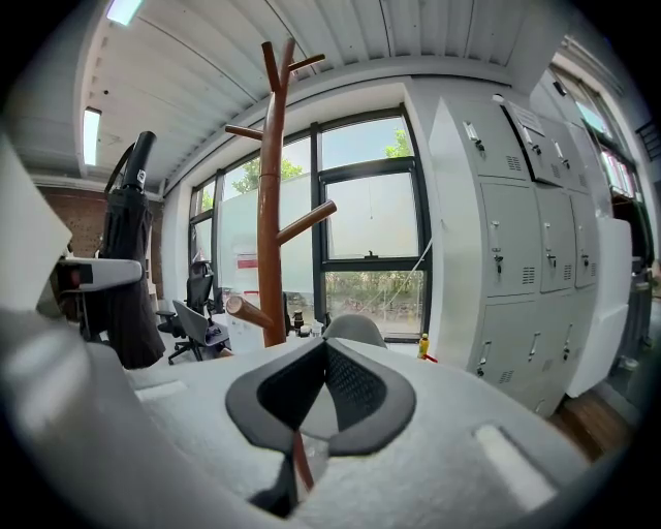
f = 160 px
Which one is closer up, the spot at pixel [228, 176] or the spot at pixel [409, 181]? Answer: the spot at pixel [409, 181]
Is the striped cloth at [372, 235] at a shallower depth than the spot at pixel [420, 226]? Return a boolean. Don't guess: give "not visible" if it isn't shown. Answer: not visible
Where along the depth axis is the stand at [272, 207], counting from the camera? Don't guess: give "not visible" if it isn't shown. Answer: 19.2 centimetres
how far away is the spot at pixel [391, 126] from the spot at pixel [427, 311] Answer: 168.7 centimetres
